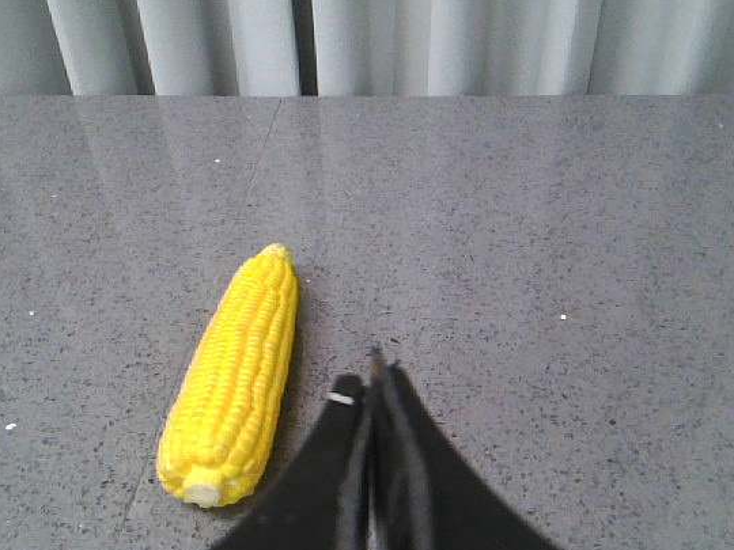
The additional distance from the camera to the surface at (335, 87), beyond the surface at (499, 458), is 360 mm.
The surface at (37, 425) appears at a camera distance of 359 mm.
The camera sees the surface at (345, 103) at a depth of 669 mm.
The z-distance from the camera to the surface at (303, 0) is 652 mm.
From the lens, the surface at (662, 507) is about 316 mm away.
Seen from the camera, the surface at (146, 44) lies at a depth of 678 mm.
